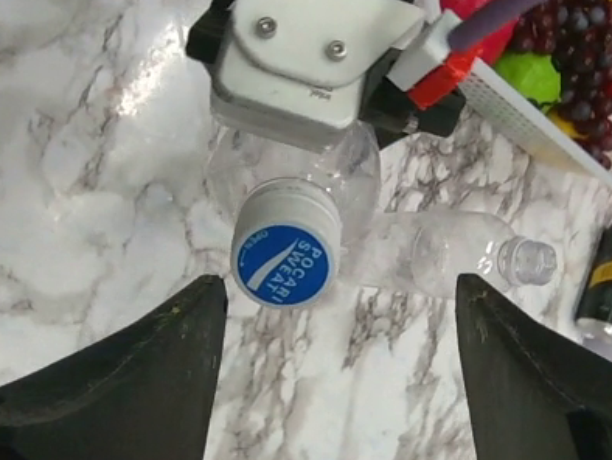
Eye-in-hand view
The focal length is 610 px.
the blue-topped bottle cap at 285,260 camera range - 18 cm
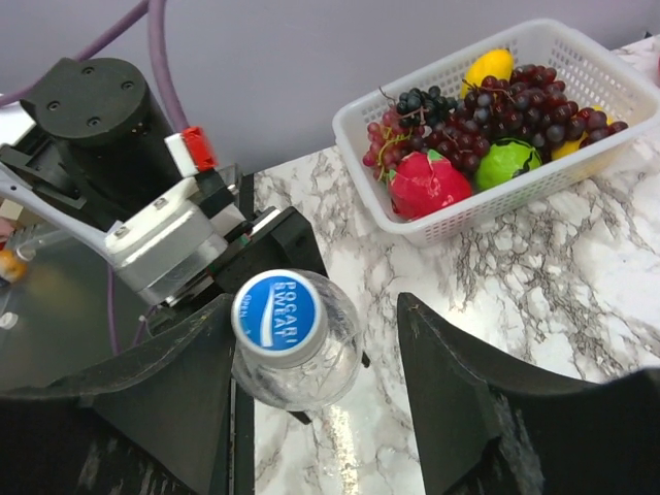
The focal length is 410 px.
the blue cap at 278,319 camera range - 12 cm
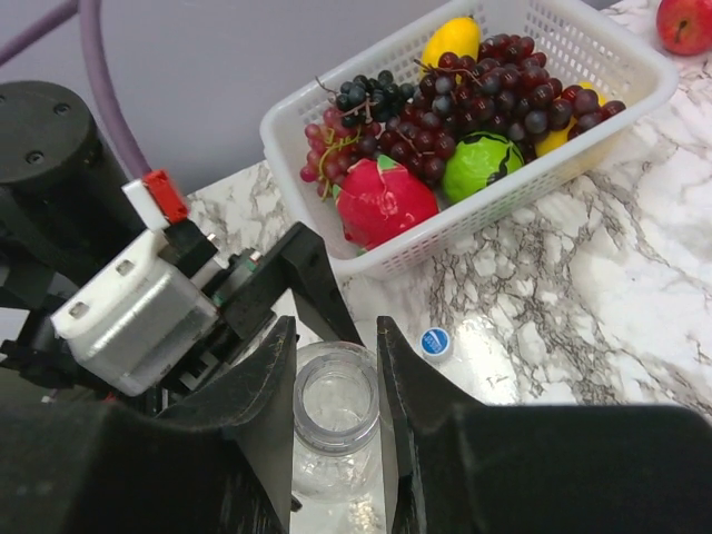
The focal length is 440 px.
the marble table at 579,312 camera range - 39 cm
